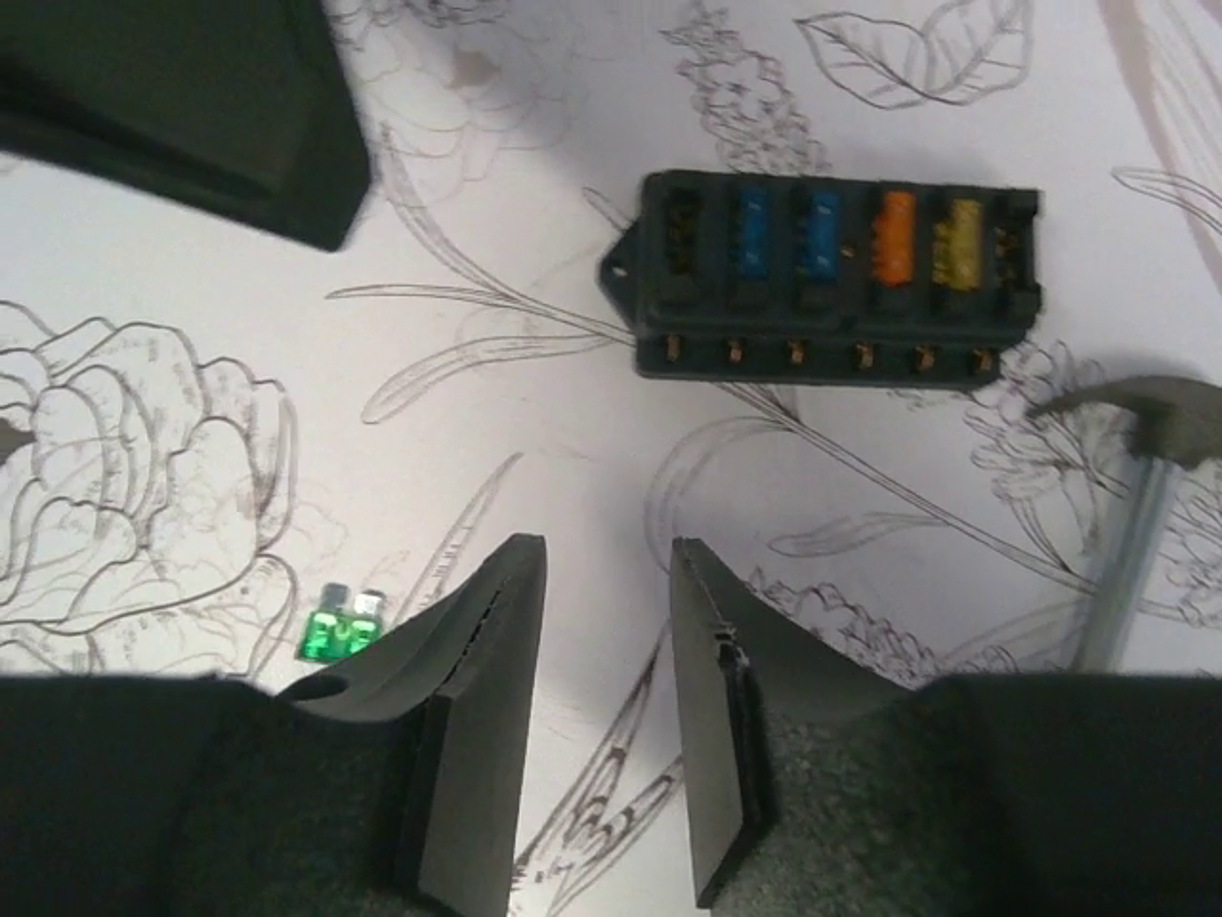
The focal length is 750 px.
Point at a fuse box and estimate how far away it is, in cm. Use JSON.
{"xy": [745, 277], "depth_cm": 16.3}
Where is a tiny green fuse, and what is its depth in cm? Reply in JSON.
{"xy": [337, 631], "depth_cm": 18.7}
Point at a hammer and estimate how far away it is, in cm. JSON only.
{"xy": [1177, 434], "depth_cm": 18.3}
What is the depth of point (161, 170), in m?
0.073
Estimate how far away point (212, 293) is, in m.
0.192
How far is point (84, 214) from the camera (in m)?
0.192
